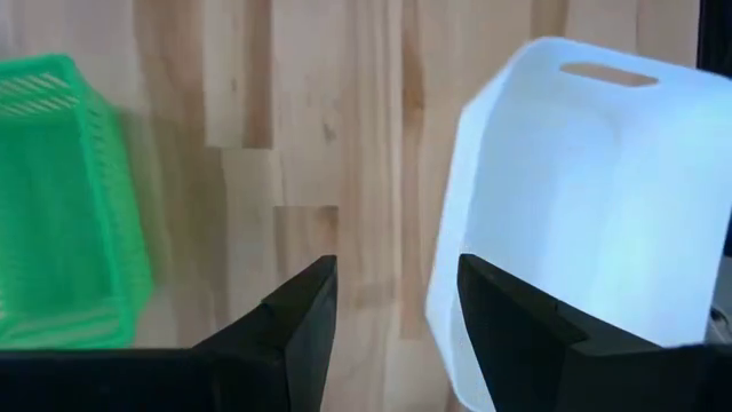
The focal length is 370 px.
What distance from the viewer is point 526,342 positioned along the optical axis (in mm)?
70

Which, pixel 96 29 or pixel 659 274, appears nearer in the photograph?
pixel 96 29

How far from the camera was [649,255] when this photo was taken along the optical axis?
29.2 centimetres

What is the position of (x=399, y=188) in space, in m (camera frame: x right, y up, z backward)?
(0.023, 0.015, -0.270)

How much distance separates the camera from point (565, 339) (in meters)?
0.060

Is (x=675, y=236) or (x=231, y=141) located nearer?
(x=231, y=141)

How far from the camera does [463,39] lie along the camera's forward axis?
0.268m

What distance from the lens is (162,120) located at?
0.815 feet

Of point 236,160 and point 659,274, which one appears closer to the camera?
point 236,160

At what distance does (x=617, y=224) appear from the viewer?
0.957ft

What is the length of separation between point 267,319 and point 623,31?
34.2 centimetres

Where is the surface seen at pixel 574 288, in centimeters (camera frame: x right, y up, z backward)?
(16.4, -6.4, -29.2)

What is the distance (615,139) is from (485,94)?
125 millimetres

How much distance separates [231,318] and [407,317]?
0.128 m

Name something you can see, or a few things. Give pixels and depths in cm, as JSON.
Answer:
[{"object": "green basket", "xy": [63, 206], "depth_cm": 24.4}]

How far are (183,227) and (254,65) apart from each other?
0.121 metres

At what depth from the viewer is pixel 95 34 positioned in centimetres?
23.9

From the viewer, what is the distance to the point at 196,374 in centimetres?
3.5
